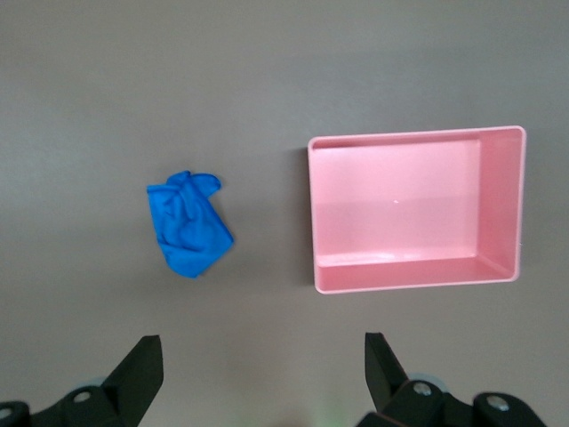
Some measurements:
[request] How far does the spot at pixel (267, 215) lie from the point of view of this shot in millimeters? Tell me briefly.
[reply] I'd estimate 621 mm.
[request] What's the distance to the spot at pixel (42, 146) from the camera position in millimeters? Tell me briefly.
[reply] Roughly 596 mm.
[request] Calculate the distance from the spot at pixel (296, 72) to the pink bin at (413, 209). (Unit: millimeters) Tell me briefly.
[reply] Looks like 315 mm.
